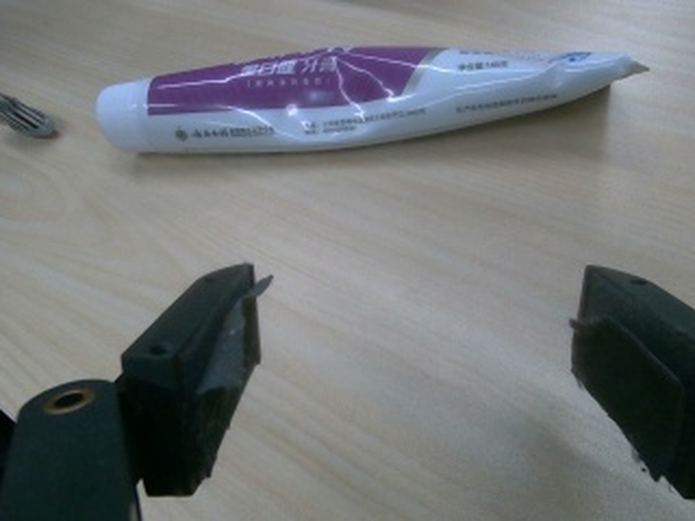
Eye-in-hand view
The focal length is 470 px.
farther target (the point at (305, 428), the point at (565, 498))	point at (305, 428)
camera-nearest of the point at (329, 98) and the point at (276, 480)	point at (276, 480)
depth to the point at (250, 31) (millimeters)	249
estimated depth of the point at (248, 166) (millimeters)	197
